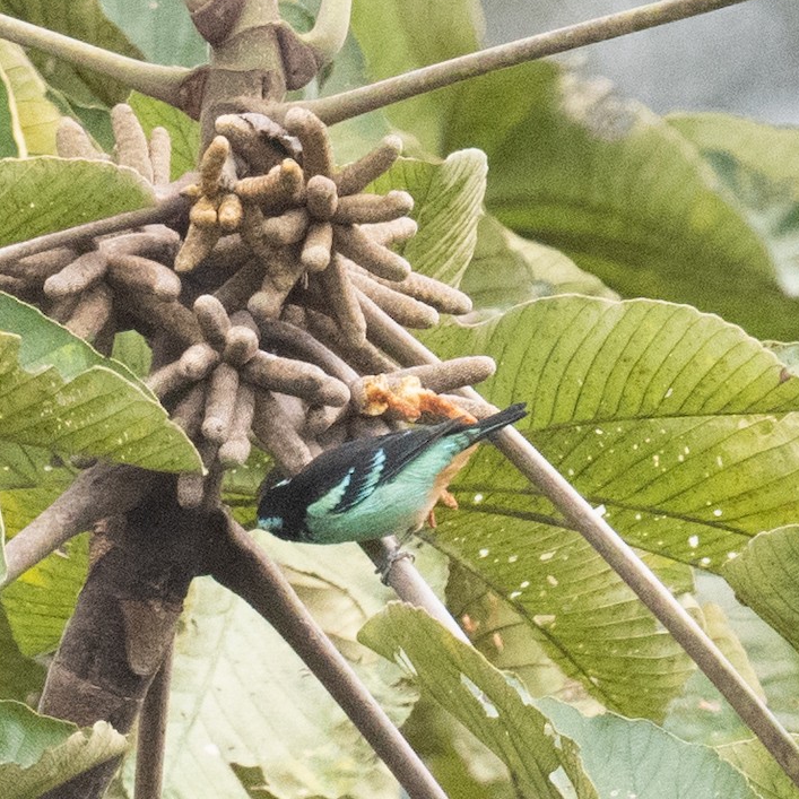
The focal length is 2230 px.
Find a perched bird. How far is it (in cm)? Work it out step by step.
Pixel: (371, 481)
Endpoints: (262, 528), (526, 414)
Size in pixels = √((526 − 262)² + (528 − 414)²) = 288 px
True size ≈ 13.4 cm
Distance from the camera = focal length × true size / size in pixels = 2230 × 13.4 / 288 = 103.8 cm
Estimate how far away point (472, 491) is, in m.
1.287
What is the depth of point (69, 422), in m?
0.972
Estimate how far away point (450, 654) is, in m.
0.988
